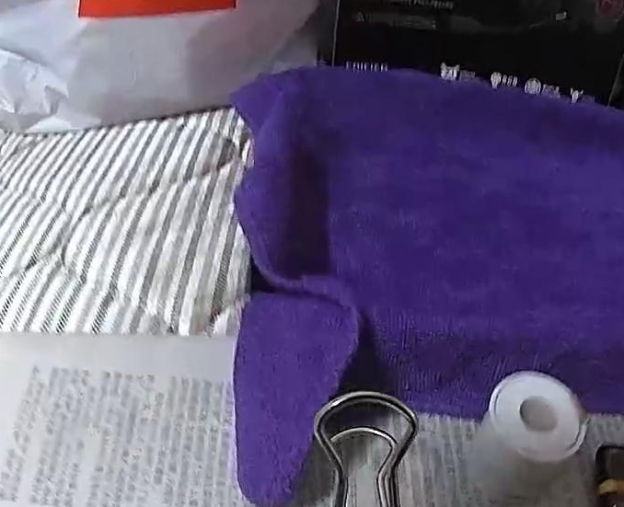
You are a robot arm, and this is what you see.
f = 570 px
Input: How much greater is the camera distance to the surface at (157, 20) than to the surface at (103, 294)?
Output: Estimated 6.0 cm.
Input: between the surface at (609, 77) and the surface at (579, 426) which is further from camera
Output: The surface at (609, 77) is further away.
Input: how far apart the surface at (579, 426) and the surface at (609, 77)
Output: Somewhere around 32.6 cm.
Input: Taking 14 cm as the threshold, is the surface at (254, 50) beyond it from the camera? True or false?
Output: true
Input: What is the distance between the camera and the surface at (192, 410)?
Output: The surface at (192, 410) sits about 17.8 cm away.
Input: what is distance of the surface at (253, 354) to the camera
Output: Its depth is about 15.6 cm.
